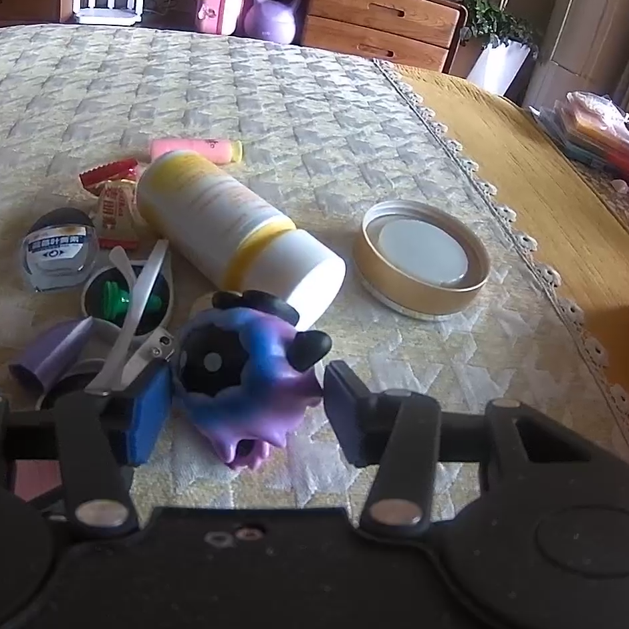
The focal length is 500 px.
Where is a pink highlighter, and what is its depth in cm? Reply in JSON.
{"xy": [222, 149], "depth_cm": 32.1}
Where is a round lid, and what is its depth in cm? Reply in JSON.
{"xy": [296, 267], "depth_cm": 19.7}
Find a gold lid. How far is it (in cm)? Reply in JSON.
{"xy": [415, 297], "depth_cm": 23.7}
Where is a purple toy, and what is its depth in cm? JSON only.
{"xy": [244, 382], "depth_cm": 13.2}
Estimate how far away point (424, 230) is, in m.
0.274
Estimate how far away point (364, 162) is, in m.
0.368
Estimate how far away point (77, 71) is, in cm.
42.6
